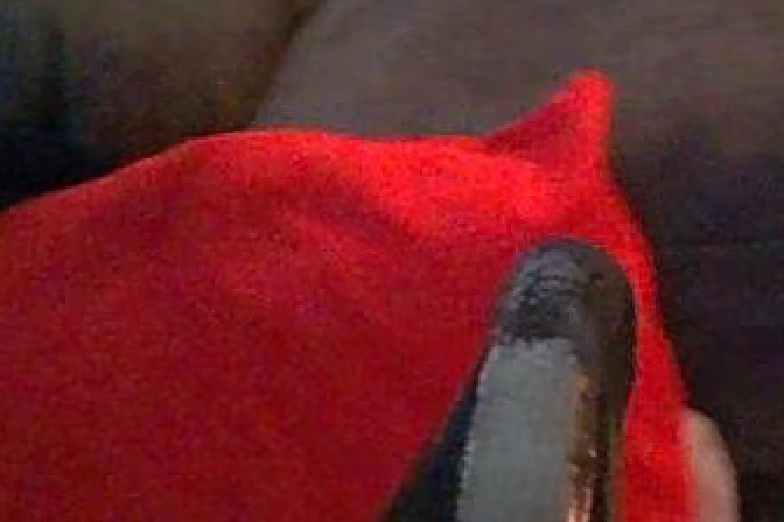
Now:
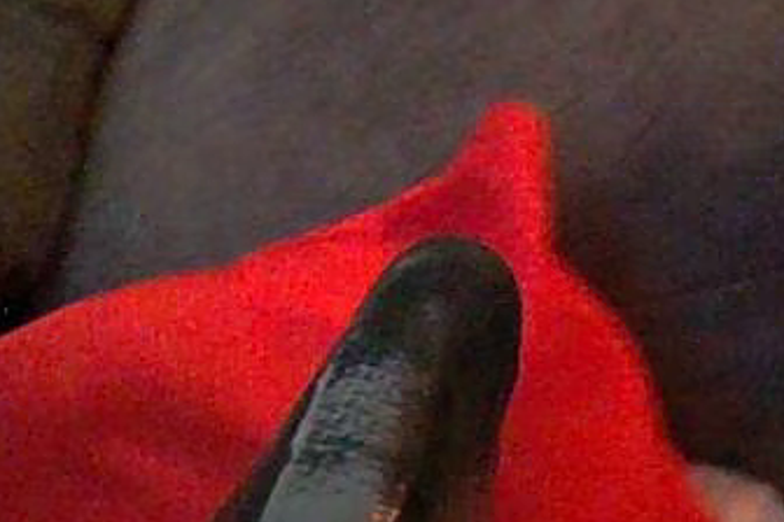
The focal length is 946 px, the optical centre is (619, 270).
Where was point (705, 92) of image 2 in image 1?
[722, 110]
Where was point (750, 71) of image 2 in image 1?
[754, 103]
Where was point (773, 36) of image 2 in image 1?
[774, 85]
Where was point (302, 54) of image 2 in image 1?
[444, 44]
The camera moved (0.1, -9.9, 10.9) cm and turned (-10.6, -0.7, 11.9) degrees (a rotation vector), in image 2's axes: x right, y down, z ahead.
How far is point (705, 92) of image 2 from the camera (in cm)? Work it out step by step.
Same point in image 1: (722, 110)
Lens distortion: small
With the camera's turn undone = (722, 110) rotated by (10.6, 0.7, -11.9) degrees = (683, -98)
Parallax in y = -98 - 92 = -190 px
Pixels from centre = -98 - 270 = -368 px
Depth = (focal length * move down - pixels from centre * move ahead) / parallax = (946 * (-9.9) - (-368) * 10.9) / (-190) = (-9365.4 - (-4011.2)) / (-190) = -5354.2 / (-190) = 28.2 cm
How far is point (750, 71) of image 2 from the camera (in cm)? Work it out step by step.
Same point in image 1: (754, 103)
Lens distortion: small
With the camera's turn undone = (754, 103) rotated by (10.6, 0.7, -11.9) degrees = (715, -113)
Parallax in y = -113 - 71 = -184 px
Pixels from centre = -113 - 270 = -383 px
Depth = (focal length * move down - pixels from centre * move ahead) / parallax = (946 * (-9.9) - (-383) * 10.9) / (-184) = (-9365.4 - (-4174.7)) / (-184) = -5190.7 / (-184) = 28.2 cm
